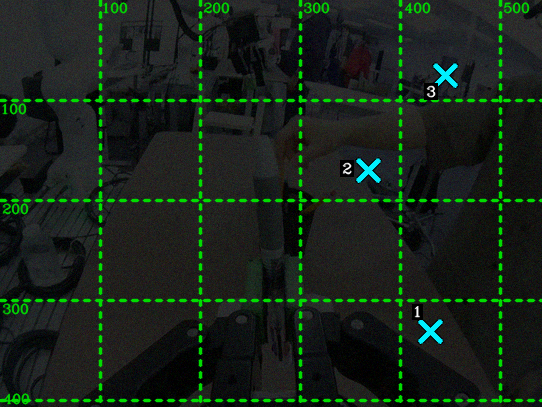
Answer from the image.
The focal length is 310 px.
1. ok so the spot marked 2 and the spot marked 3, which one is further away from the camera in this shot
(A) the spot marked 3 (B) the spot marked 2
A
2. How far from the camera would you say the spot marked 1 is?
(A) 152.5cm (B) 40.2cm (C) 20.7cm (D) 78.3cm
B
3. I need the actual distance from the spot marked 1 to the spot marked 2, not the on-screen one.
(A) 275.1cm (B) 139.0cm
A
